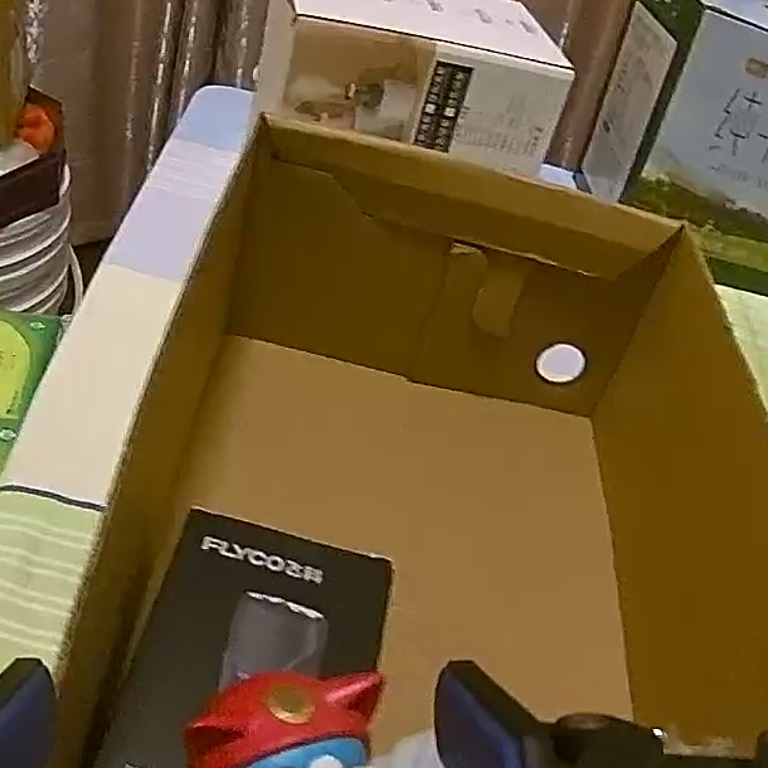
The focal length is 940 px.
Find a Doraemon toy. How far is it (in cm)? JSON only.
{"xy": [283, 767], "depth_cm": 20.5}
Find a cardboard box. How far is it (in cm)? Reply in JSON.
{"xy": [395, 57], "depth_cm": 52.4}
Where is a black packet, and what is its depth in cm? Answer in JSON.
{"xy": [248, 597], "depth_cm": 31.4}
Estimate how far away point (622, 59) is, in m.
0.61
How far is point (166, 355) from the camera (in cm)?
28.6
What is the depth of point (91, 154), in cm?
164.9
